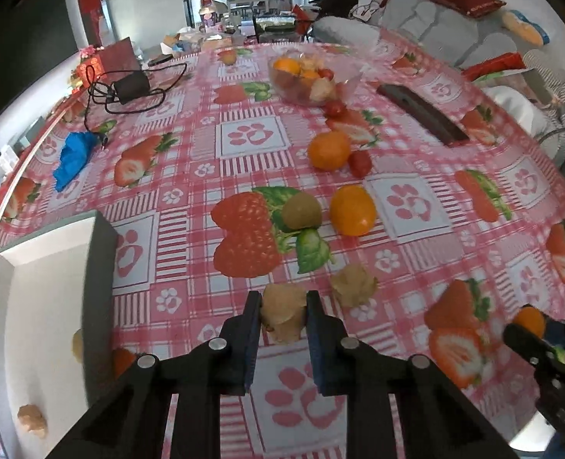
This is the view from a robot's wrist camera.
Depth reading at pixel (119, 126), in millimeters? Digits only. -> 278
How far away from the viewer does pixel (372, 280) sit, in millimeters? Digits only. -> 130
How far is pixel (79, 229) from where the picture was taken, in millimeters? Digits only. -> 149
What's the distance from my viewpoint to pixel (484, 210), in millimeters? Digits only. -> 190
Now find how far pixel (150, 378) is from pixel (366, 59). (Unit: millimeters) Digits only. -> 631
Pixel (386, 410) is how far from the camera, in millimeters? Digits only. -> 41
